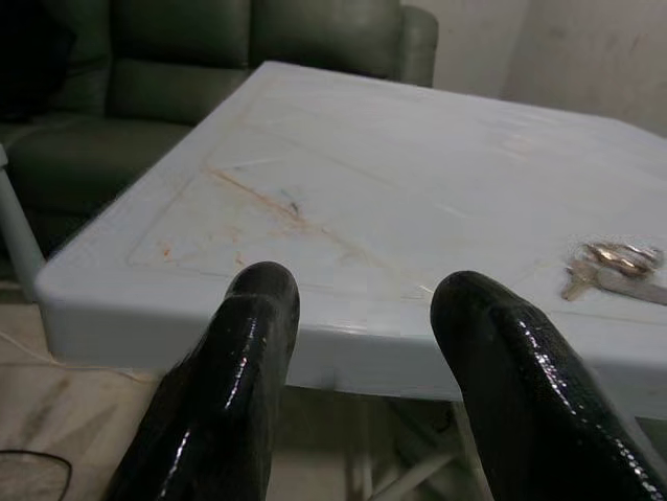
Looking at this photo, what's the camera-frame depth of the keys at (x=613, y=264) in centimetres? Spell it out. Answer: twenty-eight centimetres
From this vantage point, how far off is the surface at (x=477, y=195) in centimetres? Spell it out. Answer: thirty-seven centimetres
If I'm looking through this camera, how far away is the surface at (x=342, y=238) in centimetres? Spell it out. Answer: twenty-seven centimetres
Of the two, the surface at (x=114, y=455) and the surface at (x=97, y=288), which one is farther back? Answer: the surface at (x=114, y=455)
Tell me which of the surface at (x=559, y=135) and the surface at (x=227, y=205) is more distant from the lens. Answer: the surface at (x=559, y=135)
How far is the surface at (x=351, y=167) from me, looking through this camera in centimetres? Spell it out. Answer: thirty-nine centimetres
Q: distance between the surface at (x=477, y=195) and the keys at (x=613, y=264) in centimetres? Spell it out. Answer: twelve centimetres
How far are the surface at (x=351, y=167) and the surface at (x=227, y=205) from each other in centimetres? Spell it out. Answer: fourteen centimetres
